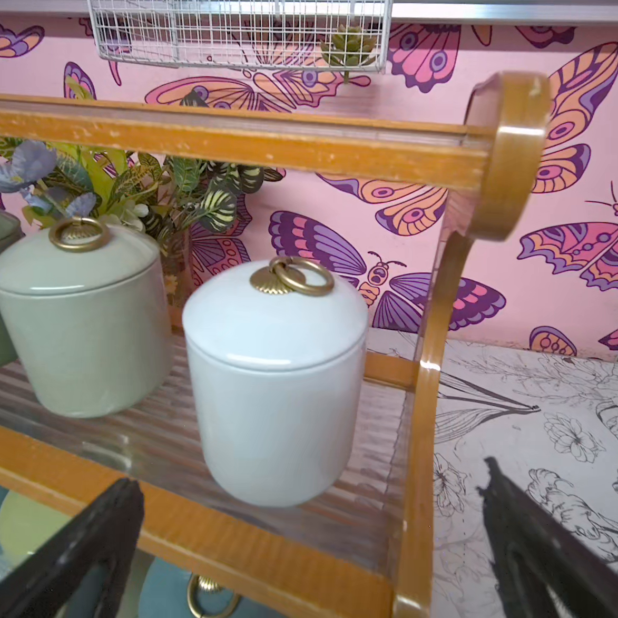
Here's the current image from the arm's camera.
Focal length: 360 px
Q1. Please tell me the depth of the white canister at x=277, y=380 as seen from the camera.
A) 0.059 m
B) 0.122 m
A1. B

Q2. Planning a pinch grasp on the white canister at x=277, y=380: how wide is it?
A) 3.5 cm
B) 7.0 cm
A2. B

